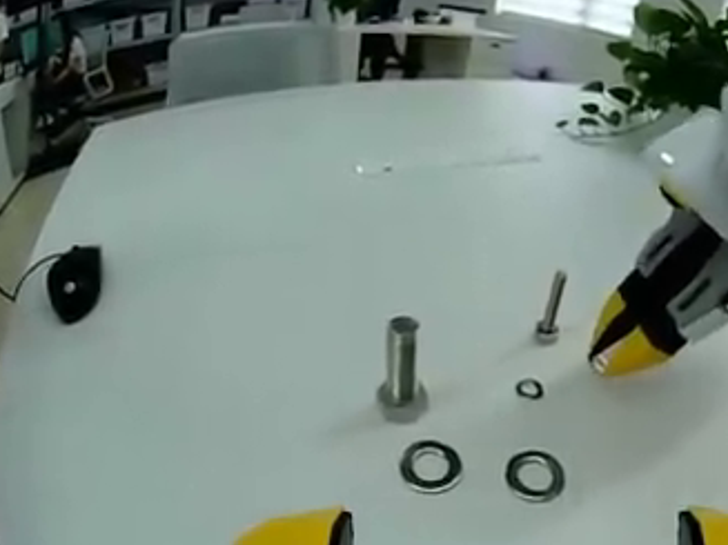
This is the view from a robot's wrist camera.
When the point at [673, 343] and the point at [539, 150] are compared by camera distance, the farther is the point at [539, 150].
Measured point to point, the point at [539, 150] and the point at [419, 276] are 456 mm apart.
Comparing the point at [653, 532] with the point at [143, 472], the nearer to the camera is the point at [653, 532].
